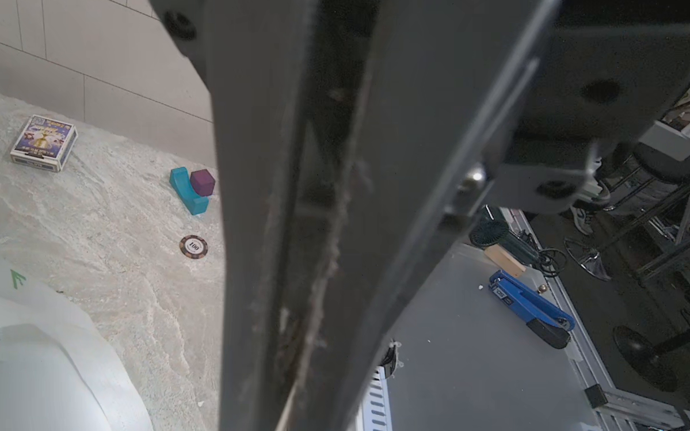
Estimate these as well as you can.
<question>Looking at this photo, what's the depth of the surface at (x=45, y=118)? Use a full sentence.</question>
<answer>The surface at (x=45, y=118) has a depth from the camera of 51.8 cm.</answer>
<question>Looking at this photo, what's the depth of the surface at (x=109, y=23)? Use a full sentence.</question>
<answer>The surface at (x=109, y=23) has a depth from the camera of 54.3 cm.</answer>
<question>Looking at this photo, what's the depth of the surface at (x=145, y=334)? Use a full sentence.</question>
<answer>The surface at (x=145, y=334) has a depth from the camera of 40.0 cm.</answer>
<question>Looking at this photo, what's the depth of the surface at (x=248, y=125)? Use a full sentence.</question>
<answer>The surface at (x=248, y=125) has a depth from the camera of 7.0 cm.</answer>
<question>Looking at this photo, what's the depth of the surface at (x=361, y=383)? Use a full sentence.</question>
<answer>The surface at (x=361, y=383) has a depth from the camera of 7.3 cm.</answer>
